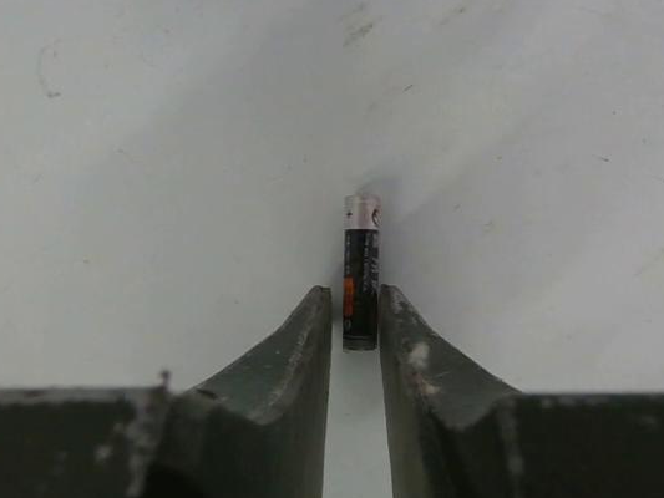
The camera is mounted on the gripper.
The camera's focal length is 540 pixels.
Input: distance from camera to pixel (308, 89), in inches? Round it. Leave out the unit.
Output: 6
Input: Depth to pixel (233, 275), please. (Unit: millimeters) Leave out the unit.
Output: 156
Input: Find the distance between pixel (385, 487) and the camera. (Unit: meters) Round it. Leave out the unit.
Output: 0.15
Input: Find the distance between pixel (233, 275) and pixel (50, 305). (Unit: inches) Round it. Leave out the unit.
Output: 2
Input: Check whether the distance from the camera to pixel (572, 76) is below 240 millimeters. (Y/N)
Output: Y.
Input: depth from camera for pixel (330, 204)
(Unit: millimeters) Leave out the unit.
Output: 155
